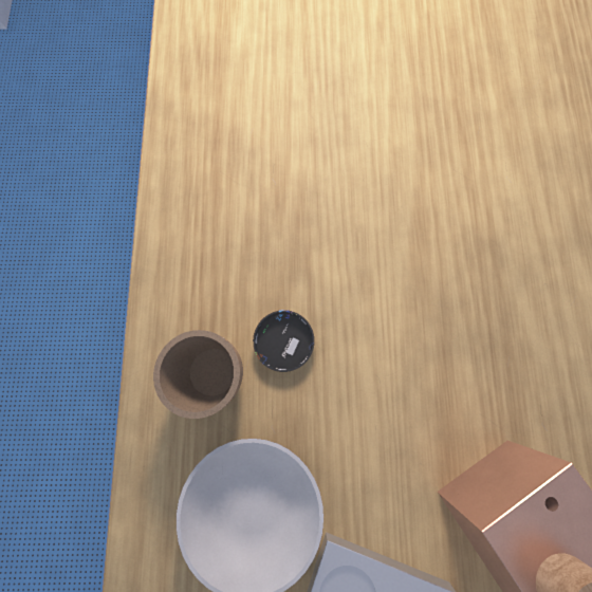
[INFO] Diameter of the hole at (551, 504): 0.4in
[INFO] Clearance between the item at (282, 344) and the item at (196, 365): 0.6in
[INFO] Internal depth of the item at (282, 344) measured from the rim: 0.4in
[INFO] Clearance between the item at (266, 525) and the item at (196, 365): 1.1in
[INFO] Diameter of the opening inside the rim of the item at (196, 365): 2.2in
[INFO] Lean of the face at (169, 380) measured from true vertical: 5°
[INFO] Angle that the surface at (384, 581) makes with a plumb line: 90°
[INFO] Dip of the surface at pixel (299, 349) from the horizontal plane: 0°
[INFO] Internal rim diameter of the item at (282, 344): 2.1in
